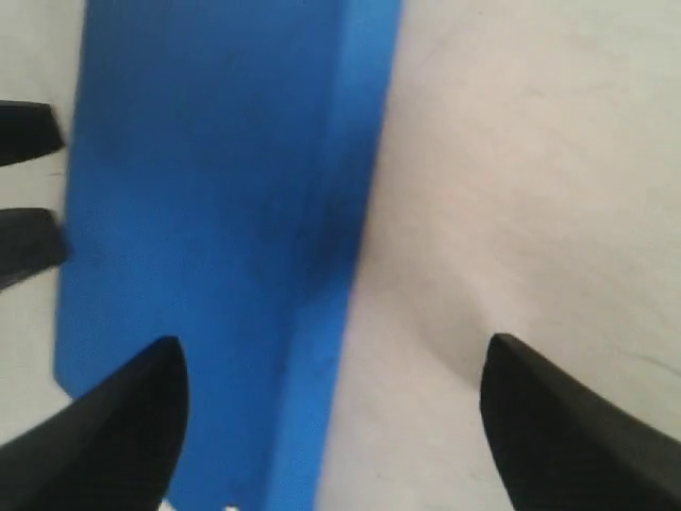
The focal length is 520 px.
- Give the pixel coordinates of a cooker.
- not in the image
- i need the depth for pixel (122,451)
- ~8.7 cm
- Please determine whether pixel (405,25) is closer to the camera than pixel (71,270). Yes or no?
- yes
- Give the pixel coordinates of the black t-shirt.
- can't see any black t-shirt
